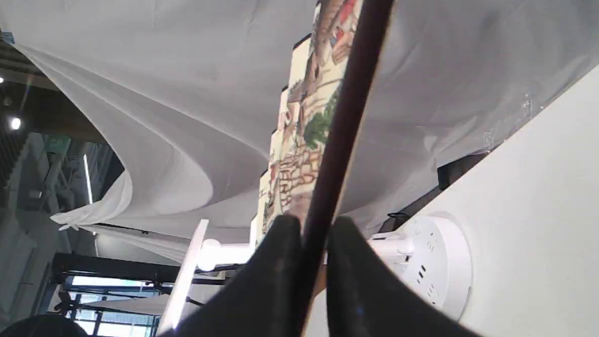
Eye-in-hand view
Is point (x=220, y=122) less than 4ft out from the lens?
nope
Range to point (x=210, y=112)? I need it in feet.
around 6.1ft
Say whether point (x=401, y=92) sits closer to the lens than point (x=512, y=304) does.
nope
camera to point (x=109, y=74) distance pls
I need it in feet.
around 5.6ft
